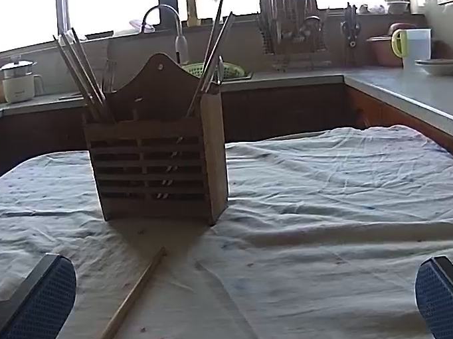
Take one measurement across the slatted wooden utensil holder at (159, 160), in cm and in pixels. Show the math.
Physical size ≈ 18.8 cm
Edges: (148, 60), (160, 217)
Size in pixels = sqrt((160 - 148)^2 + (217 - 60)^2) = 157 px
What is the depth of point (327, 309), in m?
0.267
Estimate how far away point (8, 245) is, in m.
0.393
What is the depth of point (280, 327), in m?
0.252
